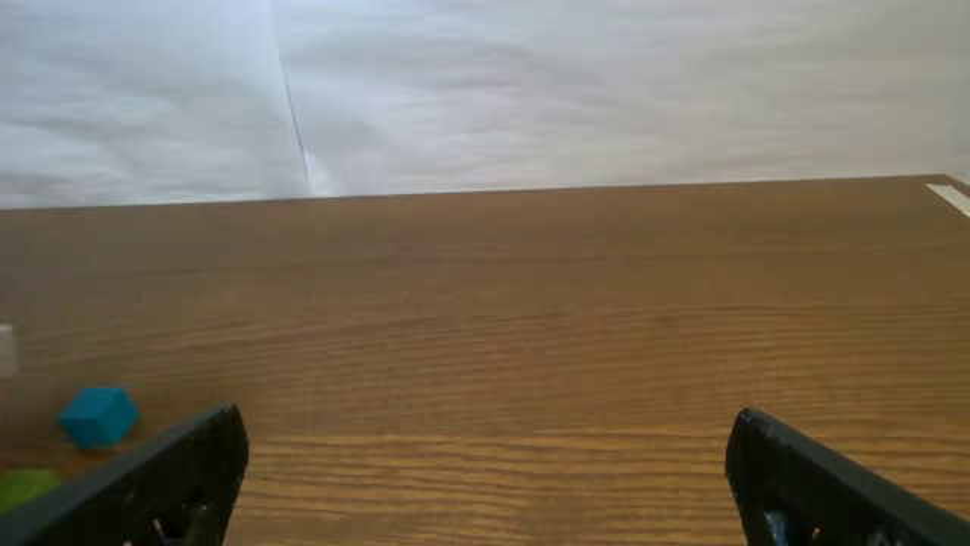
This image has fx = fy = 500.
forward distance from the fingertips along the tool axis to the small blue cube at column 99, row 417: 0.151 m
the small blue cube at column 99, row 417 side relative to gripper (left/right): Left
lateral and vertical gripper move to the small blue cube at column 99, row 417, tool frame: Left 0.242 m, down 0.148 m
